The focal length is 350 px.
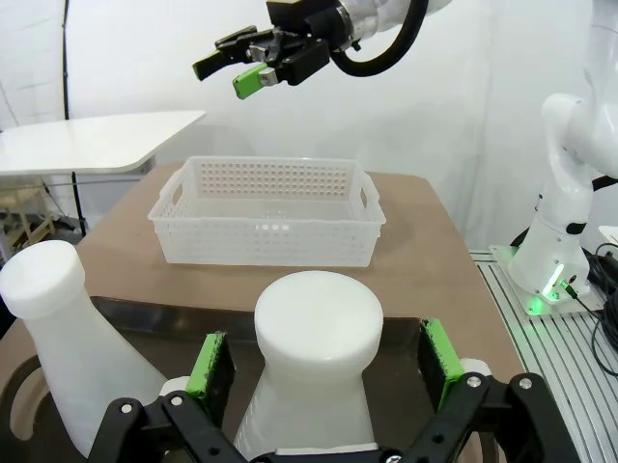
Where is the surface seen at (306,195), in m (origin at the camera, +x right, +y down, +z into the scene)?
(-0.003, -0.070, 0.595)

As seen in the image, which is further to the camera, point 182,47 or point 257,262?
point 182,47

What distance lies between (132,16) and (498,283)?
1.572 metres

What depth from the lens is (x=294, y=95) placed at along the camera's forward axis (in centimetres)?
132.0

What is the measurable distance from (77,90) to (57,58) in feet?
0.716

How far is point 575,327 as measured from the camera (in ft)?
1.861

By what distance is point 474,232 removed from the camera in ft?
5.366

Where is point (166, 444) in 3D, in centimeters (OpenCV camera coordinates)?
(-4.5, 6.6, 9.1)

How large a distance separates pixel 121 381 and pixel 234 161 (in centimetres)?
43.9

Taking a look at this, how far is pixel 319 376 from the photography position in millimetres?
117

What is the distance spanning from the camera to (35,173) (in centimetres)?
70.7

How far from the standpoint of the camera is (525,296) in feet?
2.120

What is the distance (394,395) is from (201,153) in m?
1.347

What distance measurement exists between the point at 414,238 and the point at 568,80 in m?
1.332

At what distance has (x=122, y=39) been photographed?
1150 millimetres

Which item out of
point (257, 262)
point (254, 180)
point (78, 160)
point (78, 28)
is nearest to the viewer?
point (257, 262)

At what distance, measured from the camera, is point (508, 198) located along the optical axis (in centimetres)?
152.0

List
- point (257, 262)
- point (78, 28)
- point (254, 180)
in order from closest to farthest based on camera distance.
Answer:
point (257, 262) < point (254, 180) < point (78, 28)

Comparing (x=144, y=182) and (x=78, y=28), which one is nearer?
(x=144, y=182)

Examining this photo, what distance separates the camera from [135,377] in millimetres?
191

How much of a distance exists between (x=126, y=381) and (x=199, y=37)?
53.07 inches

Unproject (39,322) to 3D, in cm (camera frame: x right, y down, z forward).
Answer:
(-13.0, 4.2, 13.0)

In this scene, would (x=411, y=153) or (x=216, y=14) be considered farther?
(x=411, y=153)
